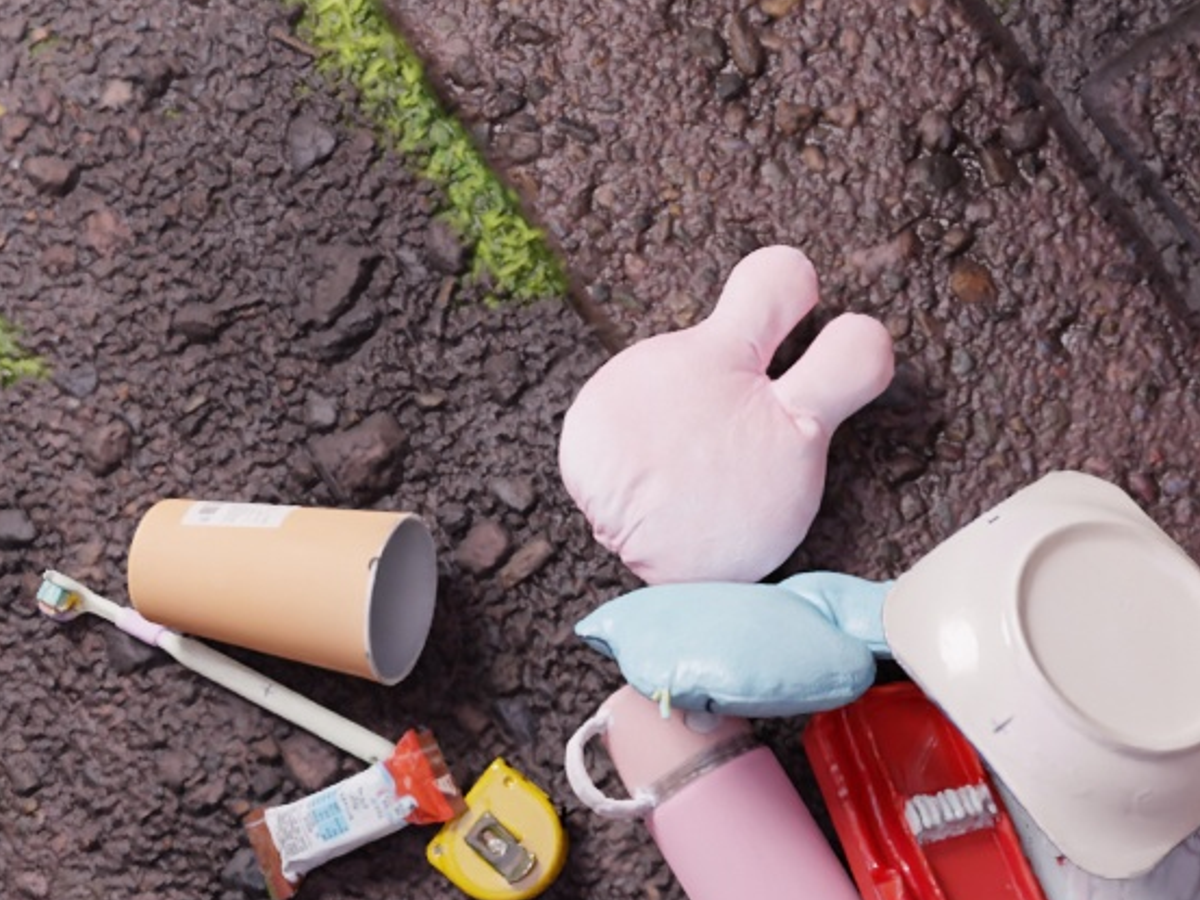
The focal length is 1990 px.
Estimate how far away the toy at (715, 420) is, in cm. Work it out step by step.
Edges: (869, 317), (632, 574)
Actual size ≈ 15.9 cm
Apparent size = sqrt((869 - 632)^2 + (574 - 317)^2) = 350 px
Depth = focal length * actual size / apparent size = 1990 * 15.9 / 350 = 90.4 cm
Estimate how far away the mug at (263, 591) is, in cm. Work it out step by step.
Edges: (127, 580), (435, 601)
Actual size ≈ 14.1 cm
Apparent size = sqrt((435 - 127)^2 + (601 - 580)^2) = 309 px
Depth = focal length * actual size / apparent size = 1990 * 14.1 / 309 = 90.8 cm
